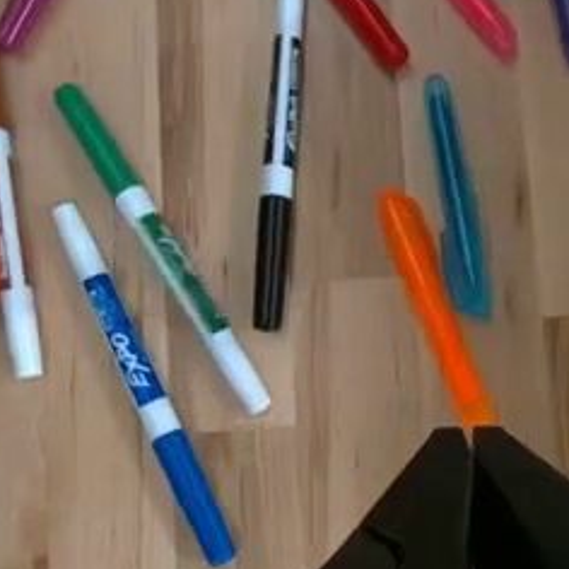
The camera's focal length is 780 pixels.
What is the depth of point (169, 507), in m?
0.267
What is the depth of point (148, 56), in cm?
28.8
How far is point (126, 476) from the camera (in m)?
0.269
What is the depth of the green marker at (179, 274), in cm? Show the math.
True size ≈ 13.7 cm
Edges: (63, 88), (264, 411)
Size in pixels = √((264 - 63)² + (411 - 88)²) = 380 px
Distance = focal length · true size / size in pixels = 780 · 13.7 / 380 = 28.1 cm
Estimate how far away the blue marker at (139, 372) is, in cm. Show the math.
True size ≈ 13.5 cm
Edges: (65, 206), (224, 562)
Size in pixels = √((224 - 65)² + (562 - 206)²) = 390 px
Distance = focal length · true size / size in pixels = 780 · 13.5 / 390 = 27.0 cm
